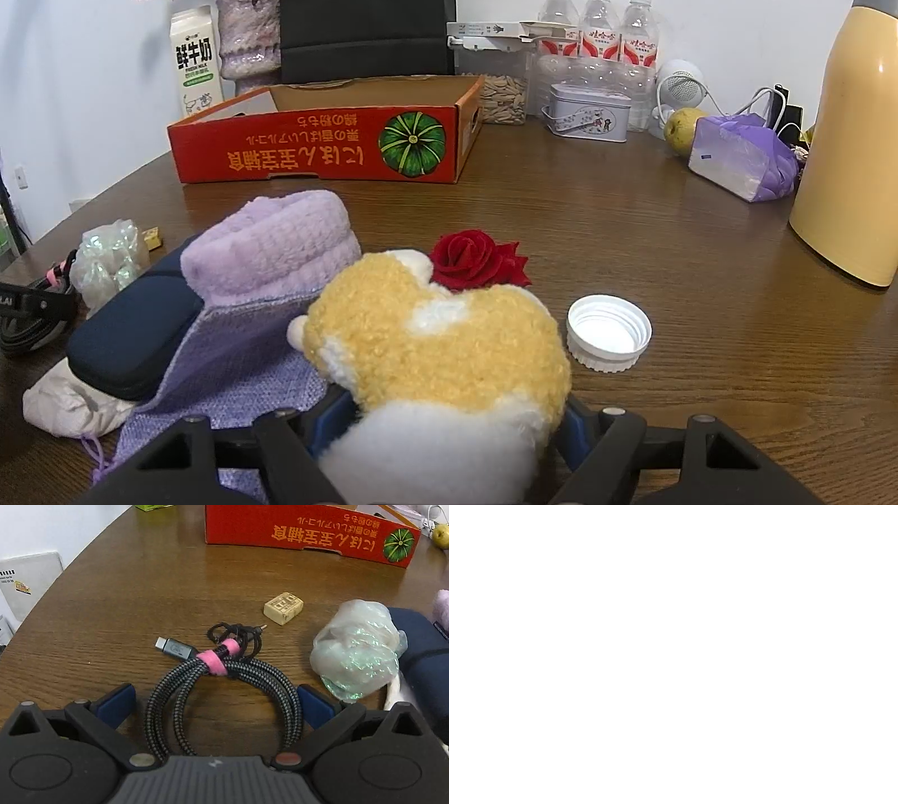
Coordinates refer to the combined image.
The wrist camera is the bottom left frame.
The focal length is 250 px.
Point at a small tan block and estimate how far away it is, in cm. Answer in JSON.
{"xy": [283, 608], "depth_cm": 20.4}
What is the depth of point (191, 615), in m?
0.215
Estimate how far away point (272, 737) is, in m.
0.134
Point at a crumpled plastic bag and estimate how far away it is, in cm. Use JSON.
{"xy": [356, 651], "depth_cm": 13.0}
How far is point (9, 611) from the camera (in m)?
0.885
